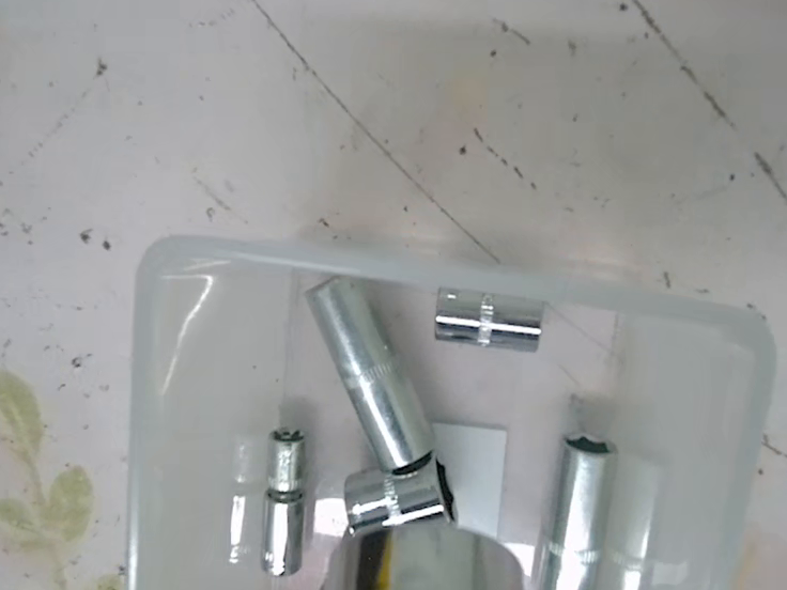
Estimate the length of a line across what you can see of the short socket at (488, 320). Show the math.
Real size: about 2.8 cm
Opposite edges: (435, 313), (542, 327)
Apparent size = sqrt((542 - 435)^2 + (327 - 313)^2) = 108 px
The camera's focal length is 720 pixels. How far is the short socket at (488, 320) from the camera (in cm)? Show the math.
Distance from the camera = focal length * real size / apparent size = 720 * 2.8 / 108 = 18.7 cm
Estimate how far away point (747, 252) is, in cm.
18.5
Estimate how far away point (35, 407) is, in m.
0.213
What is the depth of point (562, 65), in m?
0.182
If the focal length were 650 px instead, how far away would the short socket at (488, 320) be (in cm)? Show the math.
Distance from the camera = focal length * real size / apparent size = 650 * 2.8 / 108 = 16.9 cm
